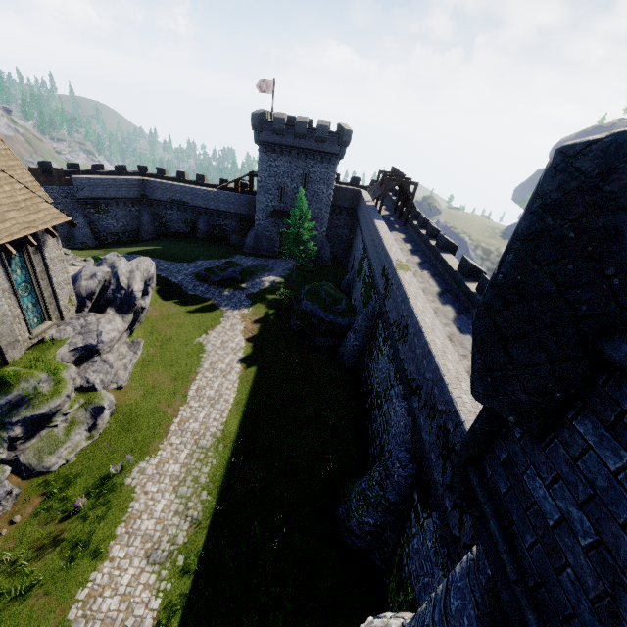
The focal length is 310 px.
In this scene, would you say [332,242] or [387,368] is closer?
[387,368]

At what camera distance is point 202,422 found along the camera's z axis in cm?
1928

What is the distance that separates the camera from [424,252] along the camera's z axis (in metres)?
25.5

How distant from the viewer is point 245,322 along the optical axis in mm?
29422

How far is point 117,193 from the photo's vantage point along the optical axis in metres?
42.8

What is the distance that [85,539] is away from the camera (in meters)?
13.4

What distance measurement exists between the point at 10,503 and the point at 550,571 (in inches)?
801

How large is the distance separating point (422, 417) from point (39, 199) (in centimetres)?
2131

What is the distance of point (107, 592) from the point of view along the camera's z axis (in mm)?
12094

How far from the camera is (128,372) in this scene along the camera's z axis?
20.2m

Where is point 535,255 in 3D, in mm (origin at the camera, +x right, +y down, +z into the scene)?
(1392, -366, 1967)

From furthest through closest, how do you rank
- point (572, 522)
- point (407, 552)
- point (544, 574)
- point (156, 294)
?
point (156, 294) > point (407, 552) > point (544, 574) > point (572, 522)

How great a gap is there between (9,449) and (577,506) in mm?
20566

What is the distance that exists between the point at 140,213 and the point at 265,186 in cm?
1984

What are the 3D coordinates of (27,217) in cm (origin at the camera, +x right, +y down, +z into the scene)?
(-1411, -477, 1549)

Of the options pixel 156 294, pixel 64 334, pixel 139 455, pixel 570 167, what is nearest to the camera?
pixel 570 167

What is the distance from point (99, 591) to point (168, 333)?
16.6 meters

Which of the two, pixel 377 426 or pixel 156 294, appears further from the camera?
pixel 156 294

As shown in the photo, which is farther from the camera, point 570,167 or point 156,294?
point 156,294

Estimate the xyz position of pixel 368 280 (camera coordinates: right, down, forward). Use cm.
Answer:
(508, -301, 2875)

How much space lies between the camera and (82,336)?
1834 cm

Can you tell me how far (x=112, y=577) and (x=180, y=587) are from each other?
2.74 metres

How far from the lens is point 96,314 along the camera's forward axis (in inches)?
797
